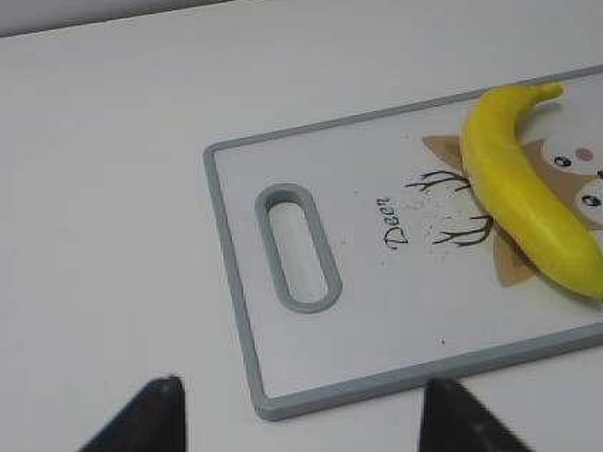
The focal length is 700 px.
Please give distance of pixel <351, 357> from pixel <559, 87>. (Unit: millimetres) About 261 mm
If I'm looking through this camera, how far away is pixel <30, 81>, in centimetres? About 59.4 cm
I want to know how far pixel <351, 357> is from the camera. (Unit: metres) About 0.387 m
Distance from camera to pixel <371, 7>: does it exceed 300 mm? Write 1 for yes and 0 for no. 1
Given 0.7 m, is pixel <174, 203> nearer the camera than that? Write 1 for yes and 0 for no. 1
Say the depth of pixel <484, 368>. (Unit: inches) About 15.0 in
